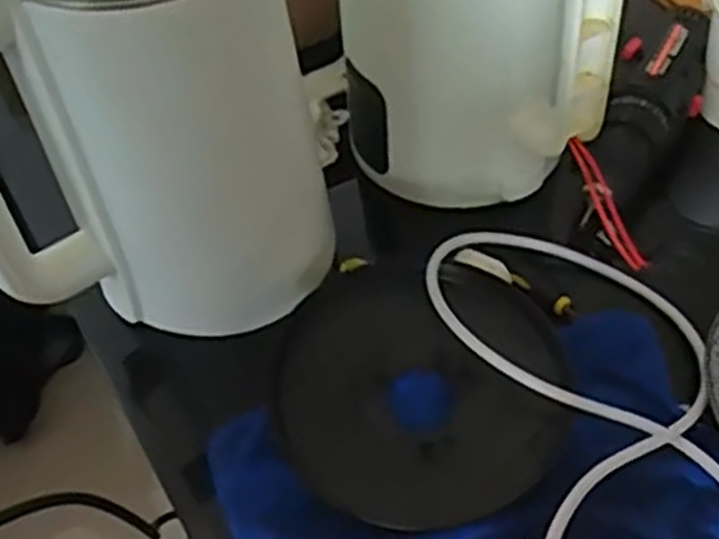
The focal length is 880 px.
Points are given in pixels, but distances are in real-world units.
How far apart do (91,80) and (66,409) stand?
0.69 m

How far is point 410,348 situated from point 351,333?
34mm

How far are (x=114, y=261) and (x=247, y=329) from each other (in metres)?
0.08

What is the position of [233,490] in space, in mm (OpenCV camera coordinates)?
(-63, 113, 445)

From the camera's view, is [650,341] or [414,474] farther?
[650,341]

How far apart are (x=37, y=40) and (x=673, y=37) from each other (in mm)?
393

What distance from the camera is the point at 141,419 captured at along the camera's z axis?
586 mm

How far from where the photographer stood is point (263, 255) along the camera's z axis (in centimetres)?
48.5

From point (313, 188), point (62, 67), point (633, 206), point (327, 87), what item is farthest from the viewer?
point (327, 87)

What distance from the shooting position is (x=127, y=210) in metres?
0.47

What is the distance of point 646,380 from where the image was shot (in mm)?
462

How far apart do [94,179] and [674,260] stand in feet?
1.40

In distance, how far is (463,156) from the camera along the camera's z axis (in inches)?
21.83

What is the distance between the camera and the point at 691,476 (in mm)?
421

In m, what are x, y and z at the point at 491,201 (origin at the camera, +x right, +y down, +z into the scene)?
(0.086, -0.043, 0.573)

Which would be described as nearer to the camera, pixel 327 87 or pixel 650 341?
pixel 650 341

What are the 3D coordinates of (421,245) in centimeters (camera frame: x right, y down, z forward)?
(3.6, -1.3, 50.9)

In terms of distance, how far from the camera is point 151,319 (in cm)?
51.4

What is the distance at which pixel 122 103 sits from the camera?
0.42 meters

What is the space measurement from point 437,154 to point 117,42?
0.744 ft

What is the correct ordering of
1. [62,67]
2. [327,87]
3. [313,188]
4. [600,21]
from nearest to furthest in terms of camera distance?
[62,67] < [600,21] < [313,188] < [327,87]

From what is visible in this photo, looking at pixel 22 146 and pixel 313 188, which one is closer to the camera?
pixel 313 188

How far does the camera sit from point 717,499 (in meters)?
0.41
